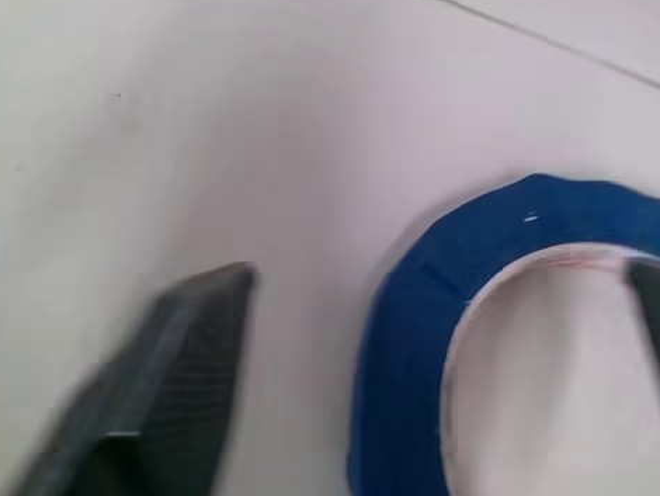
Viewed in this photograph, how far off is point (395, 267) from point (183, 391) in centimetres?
6.9

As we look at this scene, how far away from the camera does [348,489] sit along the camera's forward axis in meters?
0.10

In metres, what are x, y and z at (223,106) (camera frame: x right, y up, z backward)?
(-0.027, 0.036, -0.144)

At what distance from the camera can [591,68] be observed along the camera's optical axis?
0.17 meters

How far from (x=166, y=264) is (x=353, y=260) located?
0.04 m

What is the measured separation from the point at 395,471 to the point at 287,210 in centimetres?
6.3

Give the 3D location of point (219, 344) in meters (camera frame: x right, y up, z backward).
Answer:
(-0.015, -0.014, -0.079)

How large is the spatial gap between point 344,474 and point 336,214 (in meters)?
0.06

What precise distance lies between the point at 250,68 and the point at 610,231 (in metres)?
0.10

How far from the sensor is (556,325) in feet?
0.41

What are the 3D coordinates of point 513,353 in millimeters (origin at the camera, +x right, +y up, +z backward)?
(41, -23, -121)

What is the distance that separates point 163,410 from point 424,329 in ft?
0.22

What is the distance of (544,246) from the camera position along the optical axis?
131 mm

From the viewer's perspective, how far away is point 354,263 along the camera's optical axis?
12.7 cm

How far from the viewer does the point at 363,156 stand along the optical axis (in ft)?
0.47

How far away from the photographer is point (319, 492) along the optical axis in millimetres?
100

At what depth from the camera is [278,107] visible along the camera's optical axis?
14.6 cm

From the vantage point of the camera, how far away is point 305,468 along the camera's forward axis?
101 millimetres
